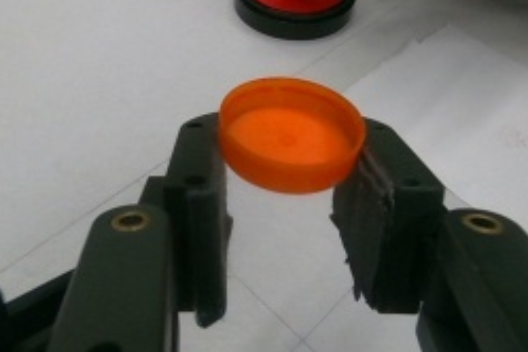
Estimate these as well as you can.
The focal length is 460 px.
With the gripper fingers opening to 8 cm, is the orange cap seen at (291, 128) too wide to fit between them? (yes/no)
No
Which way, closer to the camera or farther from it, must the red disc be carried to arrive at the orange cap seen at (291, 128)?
Closer
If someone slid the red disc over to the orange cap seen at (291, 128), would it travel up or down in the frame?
Down
